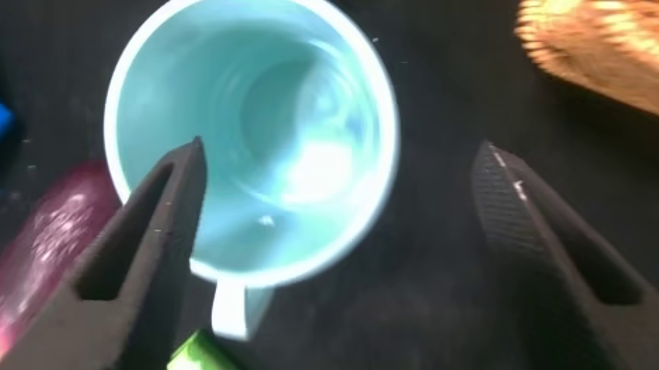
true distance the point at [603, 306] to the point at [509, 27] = 140 millimeters
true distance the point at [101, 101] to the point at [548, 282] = 203 millimeters
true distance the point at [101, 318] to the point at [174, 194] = 37 millimeters
